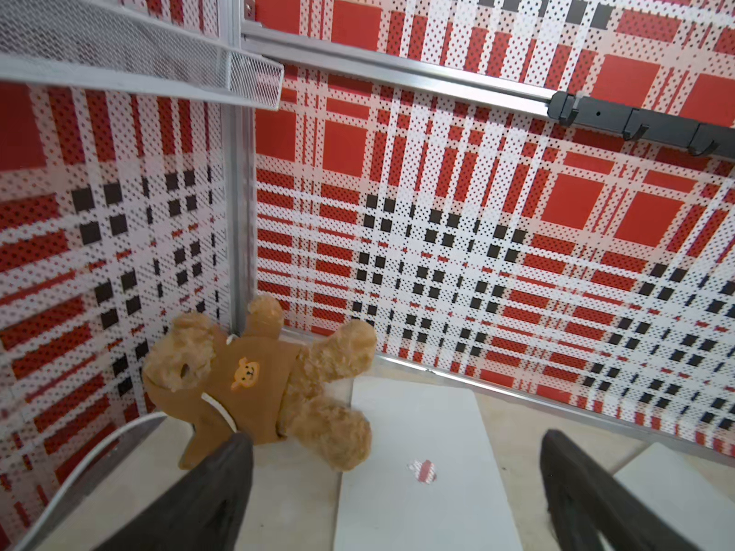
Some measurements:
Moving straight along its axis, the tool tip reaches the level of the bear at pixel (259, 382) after 23.0 centimeters.
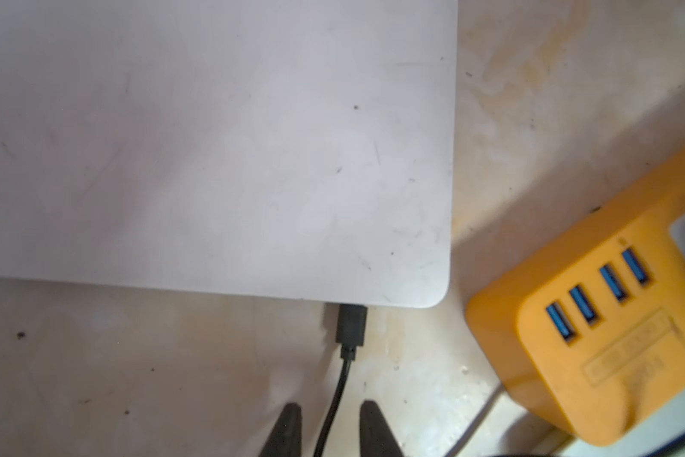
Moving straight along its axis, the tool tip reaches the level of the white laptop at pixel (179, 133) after 5.3 centimeters.
